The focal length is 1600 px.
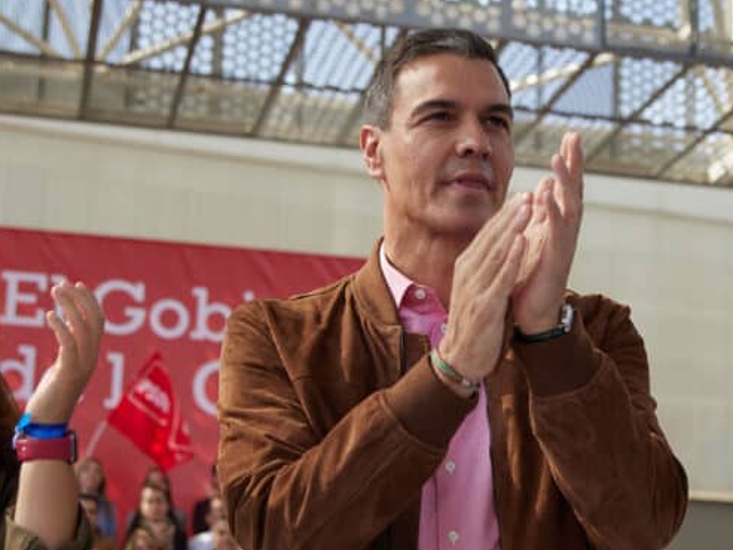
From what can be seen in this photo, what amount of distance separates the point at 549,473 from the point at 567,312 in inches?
10.3

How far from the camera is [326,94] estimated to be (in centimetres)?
949

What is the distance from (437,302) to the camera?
8.05 feet

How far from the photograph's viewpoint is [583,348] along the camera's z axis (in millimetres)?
2101

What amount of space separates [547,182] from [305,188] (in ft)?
37.5

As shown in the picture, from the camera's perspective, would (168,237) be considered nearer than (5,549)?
No

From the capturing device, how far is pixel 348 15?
8337 mm

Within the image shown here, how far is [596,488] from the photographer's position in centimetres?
211

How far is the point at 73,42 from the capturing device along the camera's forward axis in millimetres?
9102

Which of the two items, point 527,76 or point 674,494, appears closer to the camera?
point 674,494

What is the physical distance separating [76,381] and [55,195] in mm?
10275

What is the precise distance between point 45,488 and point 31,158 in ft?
33.8

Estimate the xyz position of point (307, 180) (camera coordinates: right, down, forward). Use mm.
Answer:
(-493, -791, 13527)

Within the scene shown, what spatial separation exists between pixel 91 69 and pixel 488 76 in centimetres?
706

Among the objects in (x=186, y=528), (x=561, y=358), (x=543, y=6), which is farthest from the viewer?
(x=186, y=528)

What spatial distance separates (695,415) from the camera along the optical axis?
1451cm

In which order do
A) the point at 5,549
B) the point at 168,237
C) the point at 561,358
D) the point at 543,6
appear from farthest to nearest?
the point at 168,237
the point at 543,6
the point at 5,549
the point at 561,358

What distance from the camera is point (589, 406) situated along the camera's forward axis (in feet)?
6.83

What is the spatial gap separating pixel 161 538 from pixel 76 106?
8.82ft

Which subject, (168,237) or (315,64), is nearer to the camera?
(315,64)

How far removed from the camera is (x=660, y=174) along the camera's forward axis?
10647 mm

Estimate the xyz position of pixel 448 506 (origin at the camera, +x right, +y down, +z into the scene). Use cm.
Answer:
(12, 33, 226)

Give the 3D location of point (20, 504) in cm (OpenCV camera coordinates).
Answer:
(-54, 36, 257)
